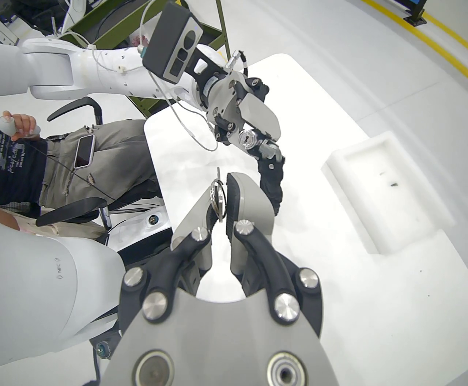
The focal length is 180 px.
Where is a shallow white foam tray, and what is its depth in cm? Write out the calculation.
Position in the image: (392, 197)
Endpoints: (359, 143), (414, 241)
Span in the image = √((414 - 359)² + (241 - 143)²) = 112 px
Physical span ≈ 25.3 cm
Depth = focal length × physical span / span in the image = 180 × 25.3 / 112 = 40.7 cm
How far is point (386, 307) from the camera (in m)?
0.333
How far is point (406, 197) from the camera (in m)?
0.383
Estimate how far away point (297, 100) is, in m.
0.543
